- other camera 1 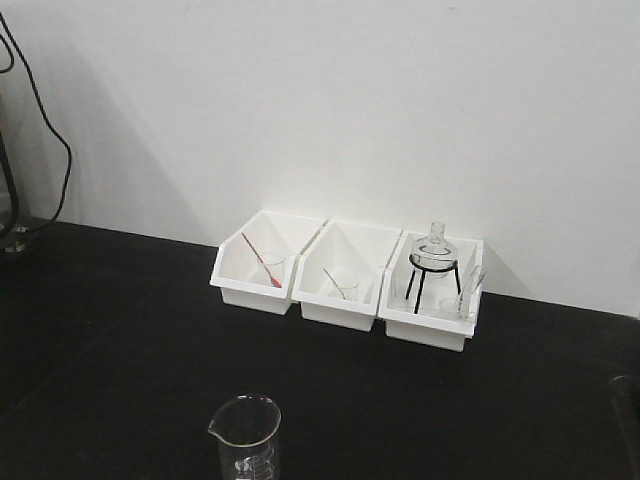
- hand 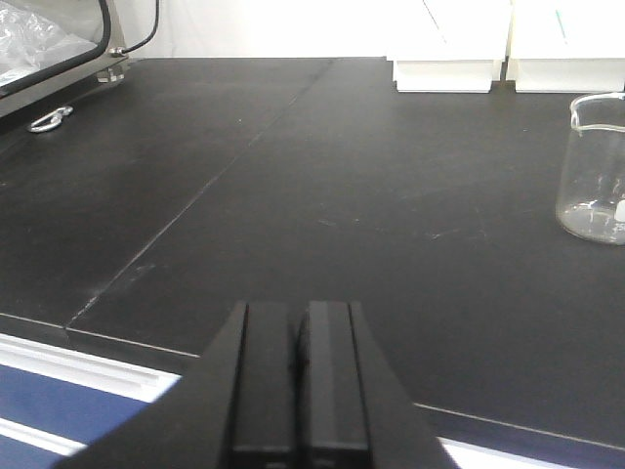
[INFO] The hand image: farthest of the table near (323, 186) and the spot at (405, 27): the spot at (405, 27)
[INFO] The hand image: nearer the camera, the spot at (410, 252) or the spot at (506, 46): the spot at (410, 252)
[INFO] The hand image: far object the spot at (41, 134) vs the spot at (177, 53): the spot at (177, 53)
